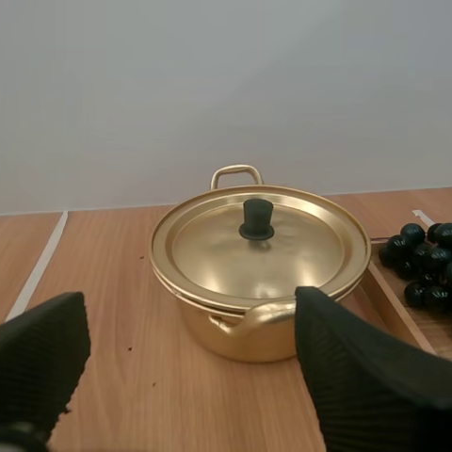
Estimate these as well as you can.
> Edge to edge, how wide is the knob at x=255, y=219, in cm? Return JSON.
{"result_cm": 2.1}
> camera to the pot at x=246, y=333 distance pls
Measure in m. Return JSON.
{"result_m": 0.221}
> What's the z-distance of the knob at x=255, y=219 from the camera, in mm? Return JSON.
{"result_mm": 275}
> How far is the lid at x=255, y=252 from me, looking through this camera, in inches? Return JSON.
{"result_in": 10.6}
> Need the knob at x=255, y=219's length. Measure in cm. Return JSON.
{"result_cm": 3.2}
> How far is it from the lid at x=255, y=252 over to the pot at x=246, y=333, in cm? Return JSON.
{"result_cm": 6.6}
